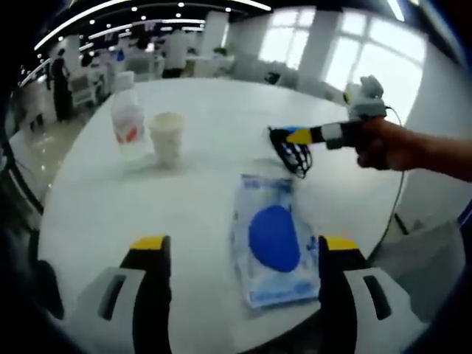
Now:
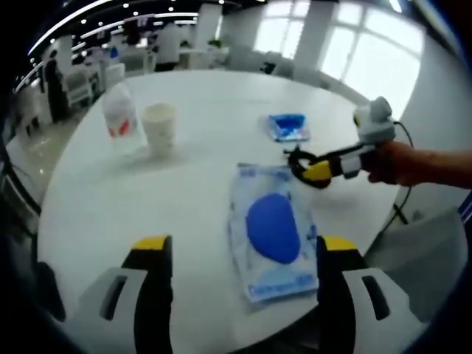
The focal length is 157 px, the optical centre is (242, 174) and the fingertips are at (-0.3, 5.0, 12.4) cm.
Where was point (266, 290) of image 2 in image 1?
[266, 297]
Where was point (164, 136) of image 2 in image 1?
[171, 145]
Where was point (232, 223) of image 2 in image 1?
[235, 232]
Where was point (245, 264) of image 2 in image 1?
[246, 271]
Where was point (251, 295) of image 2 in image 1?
[252, 301]
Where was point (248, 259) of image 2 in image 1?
[249, 267]
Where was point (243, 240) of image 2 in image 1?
[245, 249]
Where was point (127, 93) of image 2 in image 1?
[135, 101]
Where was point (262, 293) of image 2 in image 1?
[262, 299]
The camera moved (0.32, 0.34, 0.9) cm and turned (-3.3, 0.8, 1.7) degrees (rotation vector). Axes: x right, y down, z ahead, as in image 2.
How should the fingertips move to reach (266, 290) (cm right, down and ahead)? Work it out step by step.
In image 1: (266, 297)
Lens distortion: too large to triangulate
Depth by eye ≈ 14.0 cm
Right of the camera ≈ 2.7 cm
Down from the camera ≈ 13.2 cm
From the fingertips = (right, down, depth) − fingertips = (2.7, 13.2, 14.0) − (-0.3, 5.0, 12.4) = (3.0, 8.2, 1.6) cm
Between the fingers? no
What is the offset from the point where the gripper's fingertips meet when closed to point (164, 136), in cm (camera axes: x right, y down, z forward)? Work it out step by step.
In image 1: (171, 145)
Lens distortion: too large to triangulate
Depth by eye ≈ 23.3 cm
Right of the camera ≈ -12.9 cm
Down from the camera ≈ -6.3 cm
From the fingertips = (right, down, depth) − fingertips = (-12.9, -6.3, 23.3) − (-0.3, 5.0, 12.4) = (-12.6, -11.3, 10.9) cm
Between the fingers? no
